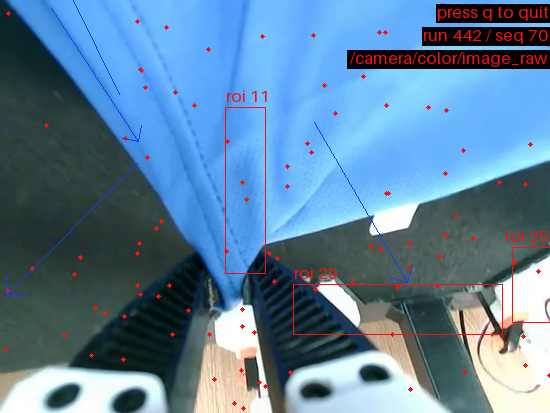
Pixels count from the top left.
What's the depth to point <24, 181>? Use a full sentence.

The depth of point <24, 181> is 6.7 inches.

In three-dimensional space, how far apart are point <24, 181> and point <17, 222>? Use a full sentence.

distance from point <24, 181> to point <17, 222> is roughly 1.0 inches

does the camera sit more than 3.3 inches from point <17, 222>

Yes.

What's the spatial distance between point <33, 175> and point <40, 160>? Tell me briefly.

Straight-line distance, point <33, 175> to point <40, 160>: 0.4 inches.

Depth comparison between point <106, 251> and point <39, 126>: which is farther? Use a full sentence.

Of the two, point <106, 251> and point <39, 126>, the farther is point <106, 251>.

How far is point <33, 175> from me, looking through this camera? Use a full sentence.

The camera sees point <33, 175> at a depth of 6.6 inches.

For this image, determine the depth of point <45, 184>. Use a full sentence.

The camera is separated from point <45, 184> by 6.8 inches.

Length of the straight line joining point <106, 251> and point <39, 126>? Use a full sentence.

The distance of point <106, 251> from point <39, 126> is about 3.1 inches.

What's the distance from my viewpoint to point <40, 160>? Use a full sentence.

The camera depth at point <40, 160> is 6.5 inches.

